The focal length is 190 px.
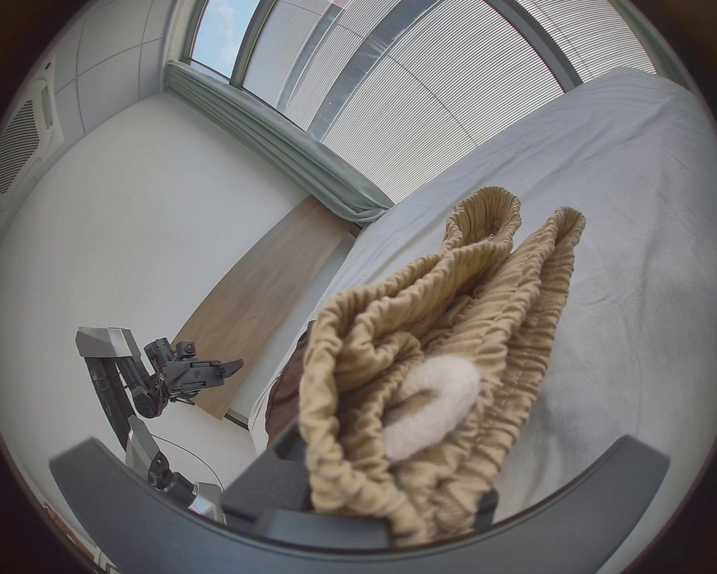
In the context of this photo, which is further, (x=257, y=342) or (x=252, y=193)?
(x=252, y=193)

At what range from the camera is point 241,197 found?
1073mm

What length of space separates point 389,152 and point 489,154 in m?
0.655

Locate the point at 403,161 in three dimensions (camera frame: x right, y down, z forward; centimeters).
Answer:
(28.3, -78.0, 105.1)

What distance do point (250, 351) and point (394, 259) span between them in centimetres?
79.0

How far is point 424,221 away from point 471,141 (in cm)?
71.2

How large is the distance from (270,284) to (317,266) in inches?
12.25

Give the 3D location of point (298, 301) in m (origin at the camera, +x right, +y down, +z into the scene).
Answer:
(-0.335, 0.077, 1.070)

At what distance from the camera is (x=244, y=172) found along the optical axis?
1.122 meters

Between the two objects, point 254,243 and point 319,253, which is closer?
point 254,243

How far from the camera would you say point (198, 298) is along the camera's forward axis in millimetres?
805

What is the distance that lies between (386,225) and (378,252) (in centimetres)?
28.1

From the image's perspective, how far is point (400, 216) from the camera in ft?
3.032

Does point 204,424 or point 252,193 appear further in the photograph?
point 252,193

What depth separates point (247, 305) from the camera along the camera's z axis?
0.906 metres

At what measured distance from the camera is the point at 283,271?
106.4 centimetres

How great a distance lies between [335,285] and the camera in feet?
3.221

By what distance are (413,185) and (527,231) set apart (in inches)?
41.90

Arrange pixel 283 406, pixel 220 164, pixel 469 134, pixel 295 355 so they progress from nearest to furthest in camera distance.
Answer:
1. pixel 283 406
2. pixel 295 355
3. pixel 469 134
4. pixel 220 164

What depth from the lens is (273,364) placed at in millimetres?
906

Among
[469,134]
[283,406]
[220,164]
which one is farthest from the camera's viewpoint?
[220,164]

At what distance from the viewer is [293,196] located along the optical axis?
1.283m

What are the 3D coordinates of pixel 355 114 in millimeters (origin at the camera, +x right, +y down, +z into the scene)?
(-15, -1039, 919)
